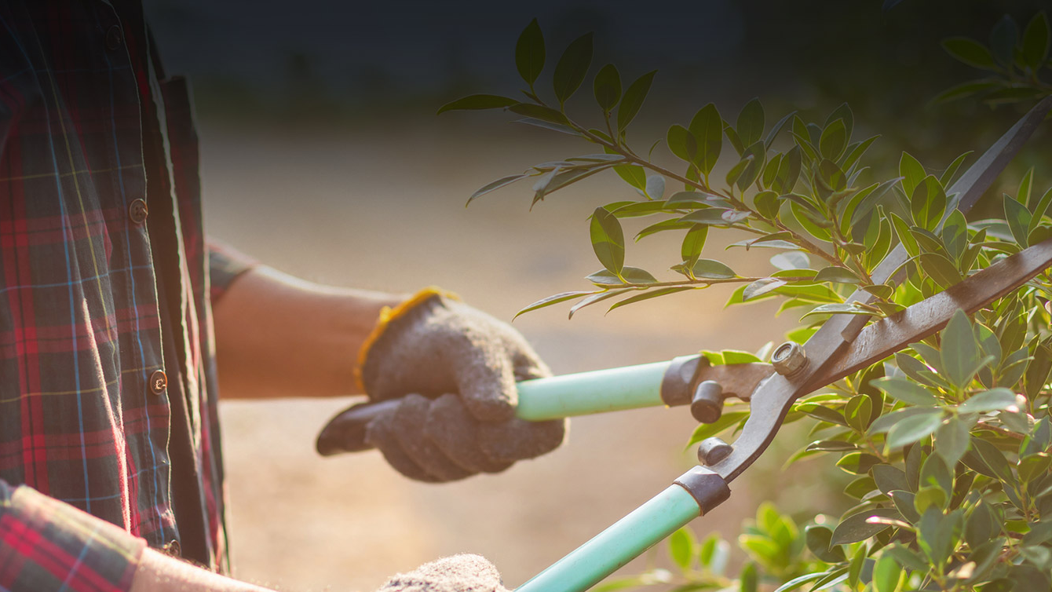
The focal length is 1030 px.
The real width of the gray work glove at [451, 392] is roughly 12 cm.
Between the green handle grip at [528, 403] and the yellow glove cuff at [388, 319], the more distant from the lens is the yellow glove cuff.
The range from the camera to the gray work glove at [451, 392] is 72 cm.
